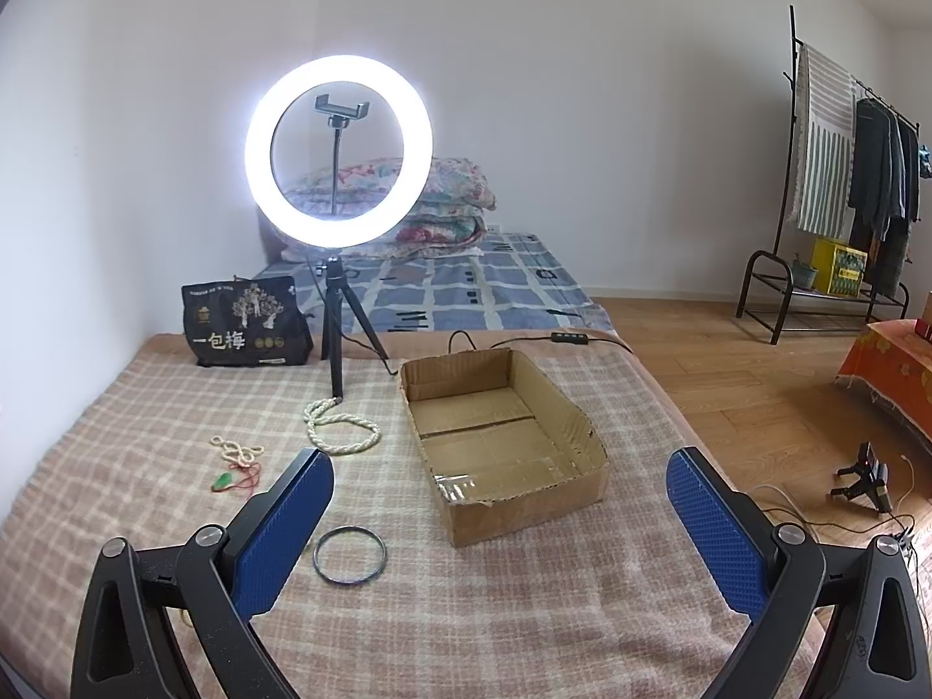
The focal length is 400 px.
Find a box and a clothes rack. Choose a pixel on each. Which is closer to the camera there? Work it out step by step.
Box: pixel (513, 454), depth ≈ 44.7 cm
Clothes rack: pixel (783, 286), depth ≈ 153.6 cm
Compare the depths: 44.7 < 153.6
Closer: box
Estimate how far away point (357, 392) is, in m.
0.55
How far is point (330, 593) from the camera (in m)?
0.27
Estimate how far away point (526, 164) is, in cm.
163.0
